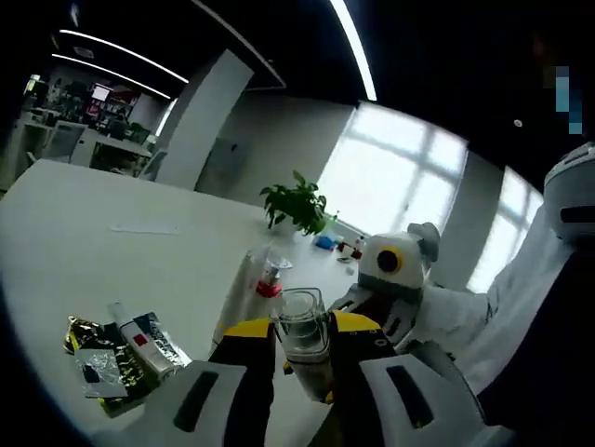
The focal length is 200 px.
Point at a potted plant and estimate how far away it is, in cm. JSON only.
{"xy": [298, 204], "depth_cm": 104.3}
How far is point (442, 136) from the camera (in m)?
2.015
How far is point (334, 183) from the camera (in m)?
2.648
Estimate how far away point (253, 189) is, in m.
3.140
